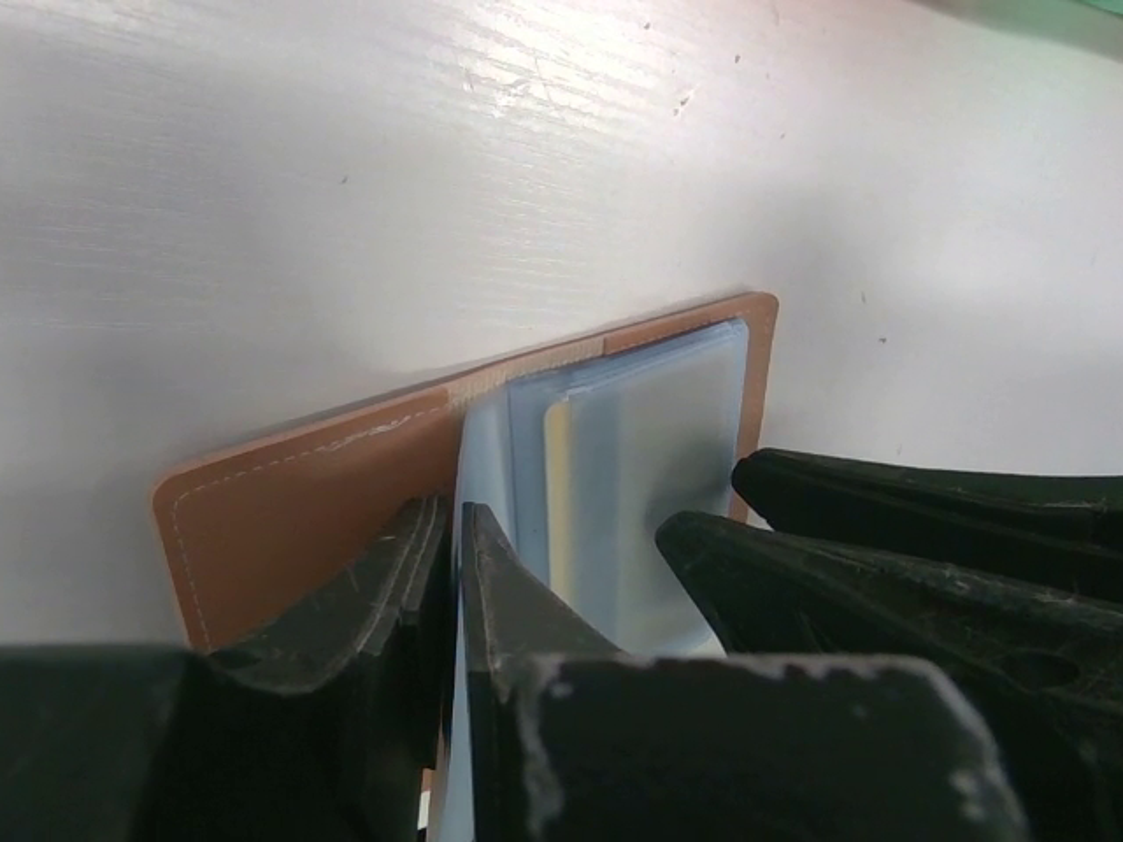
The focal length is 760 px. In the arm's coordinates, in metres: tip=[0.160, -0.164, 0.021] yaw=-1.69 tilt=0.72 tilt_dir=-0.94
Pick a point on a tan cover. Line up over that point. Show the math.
Tan cover: at (272, 509)
Going straight down, the gripper lands at: (417, 483)
Error right in the image ≈ -0.032 m
Error up in the image ≈ 0.006 m (measured in the arm's xy plane; from this camera angle, the point appears below the landing spot)
Image right, in the arm's axes = (cos(yaw), sin(yaw)) = (cos(-1.69), sin(-1.69)) = (-0.119, -0.993)
Image up, in the arm's axes = (-sin(yaw), cos(yaw)) = (0.993, -0.119)
Move = error right × image right + error up × image up = -0.032 × (-0.119, -0.993) + 0.006 × (0.993, -0.119) = (0.010, 0.031) m
New position = tip + move = (0.160, -0.164) + (0.010, 0.031) = (0.170, -0.133) m
Length of the move = √(0.010² + 0.031²) = 0.033 m
Lined up before the move (within 0.02 m)? 0.033 ≥ 0.02, so no
